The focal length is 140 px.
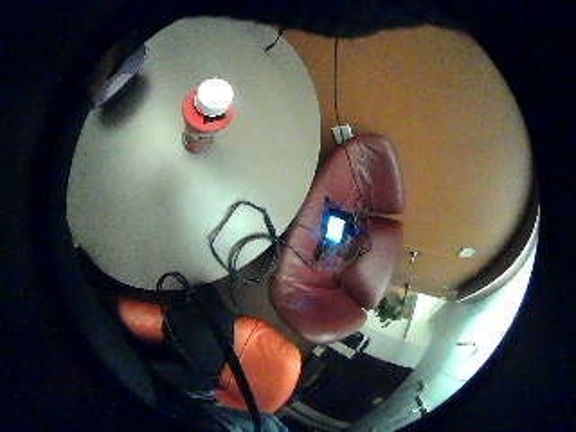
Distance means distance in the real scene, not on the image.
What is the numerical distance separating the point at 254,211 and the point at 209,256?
0.166 metres

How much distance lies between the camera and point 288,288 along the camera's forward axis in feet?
1.308

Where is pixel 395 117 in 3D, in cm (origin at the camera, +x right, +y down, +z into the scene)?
(47.0, -41.4, 44.4)

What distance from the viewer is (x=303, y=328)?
0.998ft

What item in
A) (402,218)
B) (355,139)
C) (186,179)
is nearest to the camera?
(186,179)

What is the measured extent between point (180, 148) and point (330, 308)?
68.1 cm

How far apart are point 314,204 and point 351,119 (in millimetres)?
526

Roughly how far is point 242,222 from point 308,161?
316 millimetres

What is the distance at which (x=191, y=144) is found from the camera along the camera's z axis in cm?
18.8

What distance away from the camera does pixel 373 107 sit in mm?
477

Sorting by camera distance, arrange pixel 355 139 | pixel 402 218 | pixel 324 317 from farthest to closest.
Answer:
1. pixel 402 218
2. pixel 355 139
3. pixel 324 317

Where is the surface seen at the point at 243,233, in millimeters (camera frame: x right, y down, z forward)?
(-130, 68, 350)

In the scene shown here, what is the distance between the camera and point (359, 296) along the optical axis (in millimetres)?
630

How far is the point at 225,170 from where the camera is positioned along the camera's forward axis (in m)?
0.295

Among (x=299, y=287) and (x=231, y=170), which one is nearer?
(x=231, y=170)

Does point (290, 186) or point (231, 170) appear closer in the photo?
point (231, 170)

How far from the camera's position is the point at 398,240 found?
72.6 centimetres

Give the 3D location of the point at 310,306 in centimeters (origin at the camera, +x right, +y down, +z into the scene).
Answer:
(6.1, 33.3, 39.0)

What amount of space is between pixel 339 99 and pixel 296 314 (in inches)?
36.82

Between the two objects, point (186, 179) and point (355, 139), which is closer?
point (186, 179)

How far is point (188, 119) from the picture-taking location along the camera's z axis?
10.6 centimetres

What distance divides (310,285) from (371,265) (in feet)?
1.313

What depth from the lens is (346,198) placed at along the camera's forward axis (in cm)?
66.7
